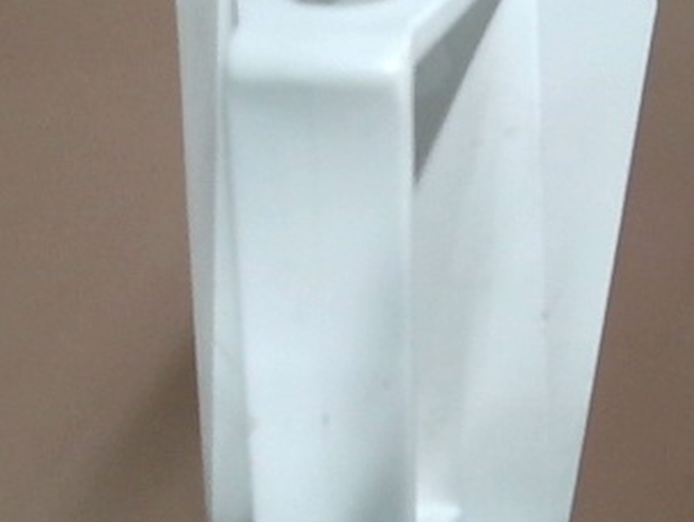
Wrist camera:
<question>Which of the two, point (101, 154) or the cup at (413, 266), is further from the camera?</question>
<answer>The farther one is point (101, 154).</answer>
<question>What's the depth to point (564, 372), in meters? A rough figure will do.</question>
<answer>Roughly 0.18 m from the viewpoint.</answer>
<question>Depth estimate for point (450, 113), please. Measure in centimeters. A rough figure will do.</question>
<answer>I'd say 15 cm.</answer>
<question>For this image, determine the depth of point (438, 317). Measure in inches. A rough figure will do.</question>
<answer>It's 6 in away.</answer>
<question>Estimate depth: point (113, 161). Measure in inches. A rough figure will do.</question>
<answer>Estimated at 26 in.</answer>
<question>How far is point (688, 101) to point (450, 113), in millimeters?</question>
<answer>Close to 614 mm.</answer>
